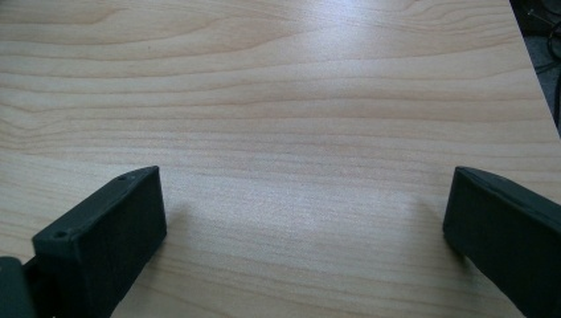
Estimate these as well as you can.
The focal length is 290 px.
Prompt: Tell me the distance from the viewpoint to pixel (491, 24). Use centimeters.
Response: Its depth is about 17.1 cm.

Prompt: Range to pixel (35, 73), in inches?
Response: Somewhere near 6.6 in.

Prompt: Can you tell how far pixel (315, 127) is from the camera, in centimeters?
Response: 14.3 cm from the camera.

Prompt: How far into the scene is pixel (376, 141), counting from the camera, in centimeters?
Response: Around 13.8 cm.

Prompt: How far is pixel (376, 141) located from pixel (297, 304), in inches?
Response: Roughly 3.2 in.

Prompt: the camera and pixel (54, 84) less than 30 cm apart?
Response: Yes.

